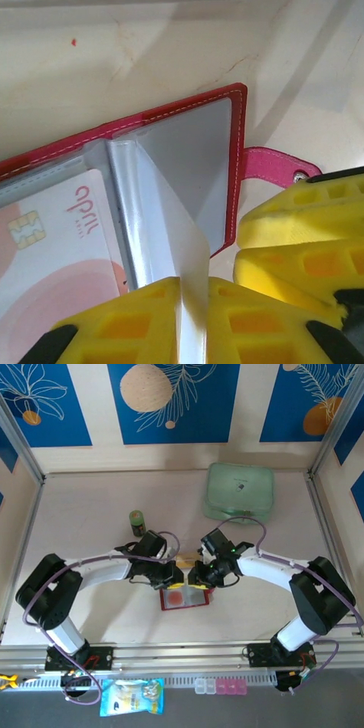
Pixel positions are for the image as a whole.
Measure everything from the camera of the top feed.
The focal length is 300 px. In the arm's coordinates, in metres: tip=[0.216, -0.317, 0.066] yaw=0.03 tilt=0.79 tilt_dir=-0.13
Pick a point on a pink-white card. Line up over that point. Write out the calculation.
Pink-white card: pixel (26, 257)
Going straight down, the gripper lands at: (116, 230)
Offset right in the image ≈ -0.032 m
Offset up in the image ≈ 0.009 m, after correcting for the viewing angle (in raw pixels, the point is below the landing spot)
Image right, in the arm's axes = (cos(yaw), sin(yaw)) = (cos(0.03), sin(0.03)) = (1.000, 0.030)
Image up, in the arm's axes = (-sin(yaw), cos(yaw)) = (-0.030, 1.000)
Move = offset right × image right + offset up × image up = -0.032 × (1.000, 0.030) + 0.009 × (-0.030, 1.000) = (-0.032, 0.008) m
Target = tip + move = (0.216, -0.317) + (-0.032, 0.008) = (0.184, -0.309) m
Distance to move = √((-0.032)² + 0.008²) = 0.033 m
Lined up before the move (within 0.02 m)? 0.033 ≥ 0.02, so no
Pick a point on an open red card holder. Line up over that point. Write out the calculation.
Open red card holder: pixel (172, 111)
Going straight down, the gripper lands at: (116, 230)
Offset right in the image ≈ 0.035 m
Offset up in the image ≈ 0.039 m
Image right, in the arm's axes = (cos(yaw), sin(yaw)) = (cos(0.03), sin(0.03)) = (1.000, 0.030)
Image up, in the arm's axes = (-sin(yaw), cos(yaw)) = (-0.030, 1.000)
Move = offset right × image right + offset up × image up = 0.035 × (1.000, 0.030) + 0.039 × (-0.030, 1.000) = (0.034, 0.040) m
Target = tip + move = (0.216, -0.317) + (0.034, 0.040) = (0.250, -0.277) m
Distance to move = √(0.034² + 0.040²) = 0.052 m
Lined up before the move (within 0.02 m)? 0.052 ≥ 0.02, so no
